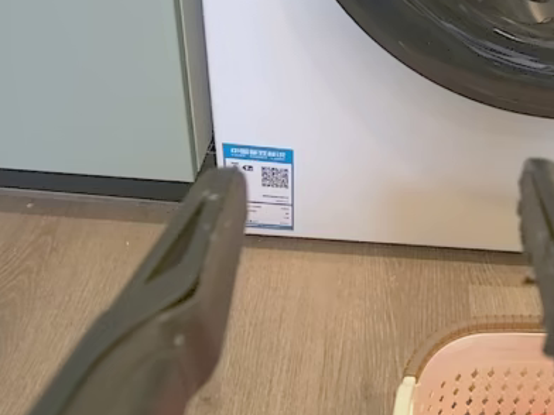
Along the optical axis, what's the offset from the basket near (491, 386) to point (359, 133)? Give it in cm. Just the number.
10.8

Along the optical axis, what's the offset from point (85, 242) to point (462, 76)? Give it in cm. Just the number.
-26.1

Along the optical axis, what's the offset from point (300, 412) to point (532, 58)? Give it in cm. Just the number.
-12.2

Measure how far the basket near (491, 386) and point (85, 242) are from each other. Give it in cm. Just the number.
45.6

